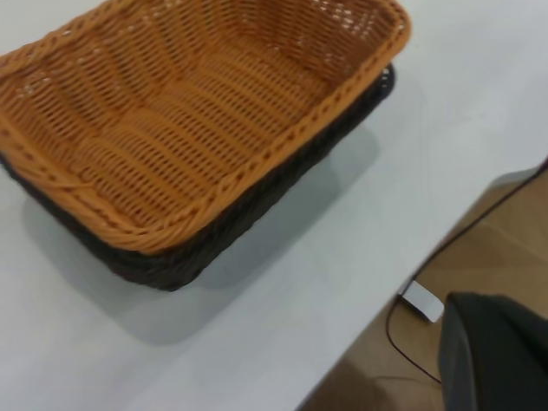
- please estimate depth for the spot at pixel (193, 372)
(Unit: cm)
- Around 41 cm.
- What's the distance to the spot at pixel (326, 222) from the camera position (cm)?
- 50 cm, roughly.
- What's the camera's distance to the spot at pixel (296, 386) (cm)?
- Close to 41 cm.
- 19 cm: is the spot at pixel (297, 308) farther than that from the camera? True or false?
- True
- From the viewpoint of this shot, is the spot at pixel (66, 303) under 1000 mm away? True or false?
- True
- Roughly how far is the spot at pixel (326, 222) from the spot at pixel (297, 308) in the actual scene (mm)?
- It comes to 93 mm.
